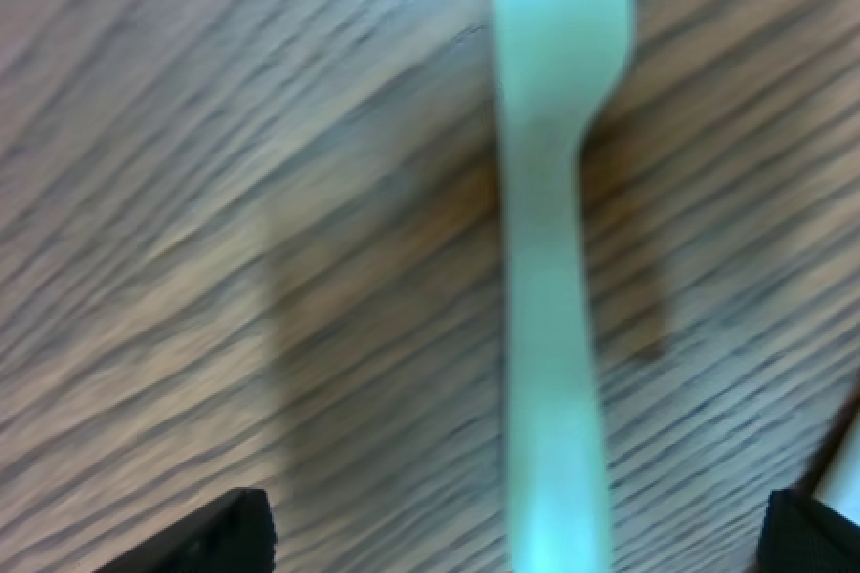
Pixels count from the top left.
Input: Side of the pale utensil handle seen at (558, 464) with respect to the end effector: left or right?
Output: right
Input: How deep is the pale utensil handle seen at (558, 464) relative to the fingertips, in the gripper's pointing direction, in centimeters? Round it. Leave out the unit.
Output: 3
